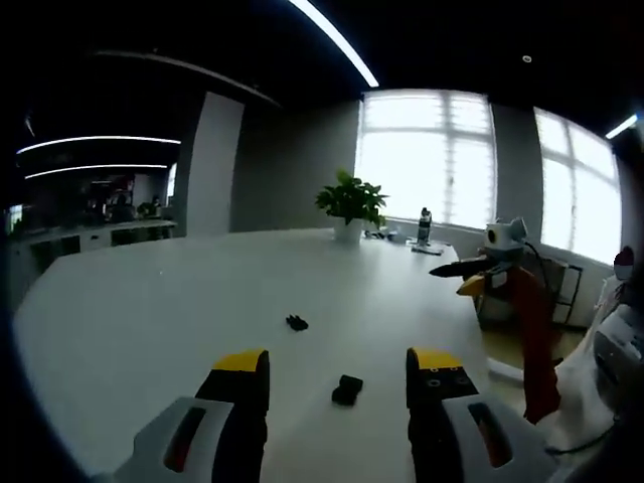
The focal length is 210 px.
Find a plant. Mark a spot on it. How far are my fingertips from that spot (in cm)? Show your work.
Where the fingertips would meet: pixel (327, 334), depth ≈ 12.4 cm
Plant: pixel (352, 200), depth ≈ 103.1 cm
Forward = object depth − fingertip depth = 103.1 − 12.4 = 90.7 cm
Right of the fingertips ≈ 10.7 cm
Down from the fingertips ≈ -30.6 cm
Straight-line distance = √(forward² + right² + down²) = √(90.7² + 10.7² + (-30.6)²) = 96.3 cm
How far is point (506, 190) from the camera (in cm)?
152.2
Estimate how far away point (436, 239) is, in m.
1.967
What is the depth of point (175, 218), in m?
2.260
